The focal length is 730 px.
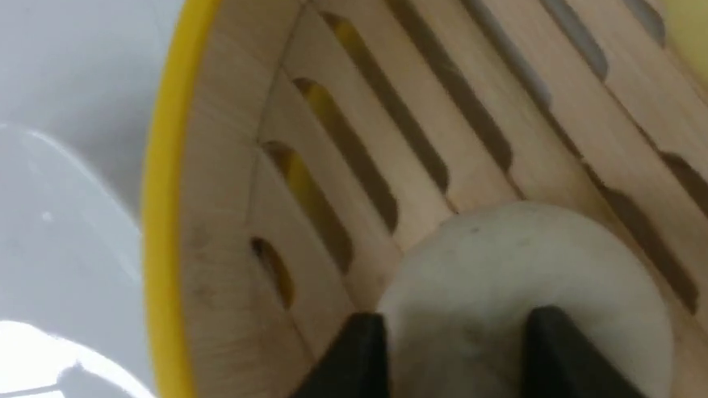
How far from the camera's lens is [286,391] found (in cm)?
15.4

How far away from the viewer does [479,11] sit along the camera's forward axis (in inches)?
6.47

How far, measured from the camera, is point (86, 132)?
22.3cm

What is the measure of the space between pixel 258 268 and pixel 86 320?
0.222 feet

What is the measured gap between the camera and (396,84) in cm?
16.5

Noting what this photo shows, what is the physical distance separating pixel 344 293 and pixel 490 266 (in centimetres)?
5.0

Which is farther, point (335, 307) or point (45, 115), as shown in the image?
point (45, 115)

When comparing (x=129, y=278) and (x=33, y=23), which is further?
(x=33, y=23)

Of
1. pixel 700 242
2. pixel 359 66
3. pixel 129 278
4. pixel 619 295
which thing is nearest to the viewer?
pixel 619 295

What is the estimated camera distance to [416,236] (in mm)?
157

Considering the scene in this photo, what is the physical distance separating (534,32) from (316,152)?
0.182 feet

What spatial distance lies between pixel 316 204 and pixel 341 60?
34 millimetres

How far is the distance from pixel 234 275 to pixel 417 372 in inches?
2.13

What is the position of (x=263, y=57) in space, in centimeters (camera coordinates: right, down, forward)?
(-2.0, -3.1, 16.3)

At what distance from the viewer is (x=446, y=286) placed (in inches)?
4.59

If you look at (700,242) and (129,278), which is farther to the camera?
(129,278)

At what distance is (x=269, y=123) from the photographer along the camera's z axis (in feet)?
0.55

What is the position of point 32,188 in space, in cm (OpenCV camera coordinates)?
(-8.9, -0.3, 21.4)

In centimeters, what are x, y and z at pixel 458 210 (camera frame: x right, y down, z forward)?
(2.3, 0.2, 15.7)

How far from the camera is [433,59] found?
0.546 ft

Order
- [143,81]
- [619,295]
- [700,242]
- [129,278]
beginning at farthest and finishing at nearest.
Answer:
[143,81], [129,278], [700,242], [619,295]

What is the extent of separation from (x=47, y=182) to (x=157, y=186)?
8.3cm

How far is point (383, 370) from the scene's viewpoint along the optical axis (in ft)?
0.35
